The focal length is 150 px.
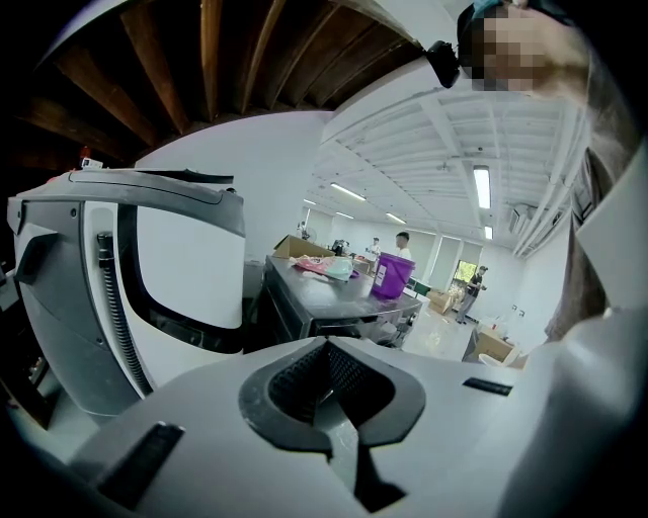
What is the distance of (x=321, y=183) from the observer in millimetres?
3831

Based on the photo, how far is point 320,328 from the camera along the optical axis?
0.314 metres

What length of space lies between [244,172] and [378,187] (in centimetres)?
305.4

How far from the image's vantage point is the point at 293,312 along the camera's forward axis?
0.381 meters

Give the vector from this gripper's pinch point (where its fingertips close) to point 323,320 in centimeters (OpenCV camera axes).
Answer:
(-0.9, 7.4, 20.8)

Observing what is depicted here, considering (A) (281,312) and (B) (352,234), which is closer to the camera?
(A) (281,312)

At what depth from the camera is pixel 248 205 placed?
4.423 ft

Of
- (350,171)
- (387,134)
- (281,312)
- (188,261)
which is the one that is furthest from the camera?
(350,171)

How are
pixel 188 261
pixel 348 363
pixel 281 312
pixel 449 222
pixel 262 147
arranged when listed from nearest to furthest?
pixel 348 363 → pixel 188 261 → pixel 281 312 → pixel 262 147 → pixel 449 222

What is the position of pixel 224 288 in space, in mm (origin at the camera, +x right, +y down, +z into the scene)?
(-245, 68, 336)

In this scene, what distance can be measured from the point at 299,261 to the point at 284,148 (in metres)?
1.363

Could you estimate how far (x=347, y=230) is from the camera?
4529 mm

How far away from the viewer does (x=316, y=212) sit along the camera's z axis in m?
4.330

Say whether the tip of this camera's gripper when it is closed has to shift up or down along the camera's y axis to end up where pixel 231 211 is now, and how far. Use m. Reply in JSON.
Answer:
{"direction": "up", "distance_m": 0.176}

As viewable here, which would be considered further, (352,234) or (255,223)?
(352,234)

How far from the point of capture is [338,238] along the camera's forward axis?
15.010 feet

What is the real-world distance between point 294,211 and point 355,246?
299.6 cm

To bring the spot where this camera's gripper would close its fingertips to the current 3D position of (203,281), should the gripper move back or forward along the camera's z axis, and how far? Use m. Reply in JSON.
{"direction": "forward", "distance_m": 0.174}

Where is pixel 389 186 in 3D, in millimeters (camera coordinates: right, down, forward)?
(1463, -1677, 3070)

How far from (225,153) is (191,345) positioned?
4.941 ft

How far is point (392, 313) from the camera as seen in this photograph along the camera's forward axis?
0.451 metres

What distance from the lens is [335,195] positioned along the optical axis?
13.629 ft

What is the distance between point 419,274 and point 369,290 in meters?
4.482

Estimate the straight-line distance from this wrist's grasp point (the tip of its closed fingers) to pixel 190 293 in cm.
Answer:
33.2

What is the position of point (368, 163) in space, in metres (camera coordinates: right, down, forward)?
(0.806, -1.794, 2.456)

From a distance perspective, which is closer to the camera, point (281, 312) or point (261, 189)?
point (281, 312)

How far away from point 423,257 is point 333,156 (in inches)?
148.39
